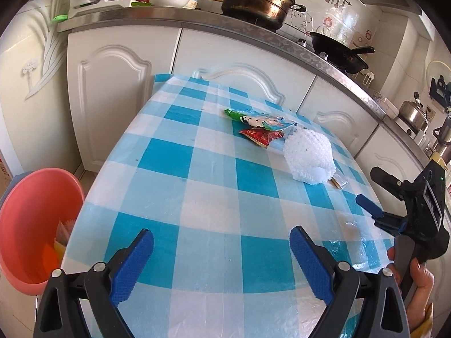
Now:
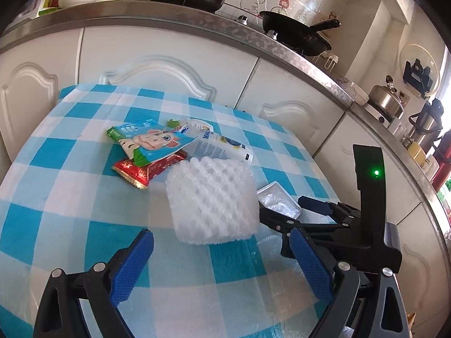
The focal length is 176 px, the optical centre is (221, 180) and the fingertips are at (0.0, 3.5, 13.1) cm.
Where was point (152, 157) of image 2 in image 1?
[273, 128]
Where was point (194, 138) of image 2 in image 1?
[291, 124]
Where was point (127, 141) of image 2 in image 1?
[252, 117]
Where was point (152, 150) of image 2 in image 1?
[271, 125]
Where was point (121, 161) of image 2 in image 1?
[246, 130]
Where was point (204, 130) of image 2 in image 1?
[294, 122]
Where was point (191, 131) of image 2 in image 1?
[286, 120]
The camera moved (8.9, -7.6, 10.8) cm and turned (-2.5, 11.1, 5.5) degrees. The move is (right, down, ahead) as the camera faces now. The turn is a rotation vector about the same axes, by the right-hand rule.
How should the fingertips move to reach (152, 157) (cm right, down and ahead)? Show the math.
Match in image 1: (273, 128)
Lens distortion: too large to triangulate
Depth ≈ 15.7 cm
Right of the camera ≈ -6.5 cm
Down from the camera ≈ -2.2 cm
From the fingertips = (right, down, depth) − fingertips = (-6.5, -2.2, 15.7) − (0.0, 3.5, 13.1) = (-6.5, -5.7, 2.6) cm
Would closing now pinch that exact spot? no
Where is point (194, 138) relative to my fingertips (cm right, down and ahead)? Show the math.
Match in image 1: (291, 124)
Lens distortion: too large to triangulate
Depth ≈ 19.6 cm
Right of the camera ≈ -3.1 cm
Down from the camera ≈ -4.8 cm
From the fingertips = (right, down, depth) − fingertips = (-3.1, -4.8, 19.6) − (0.0, 3.5, 13.1) = (-3.1, -8.3, 6.5) cm
Would closing now pinch that exact spot? no
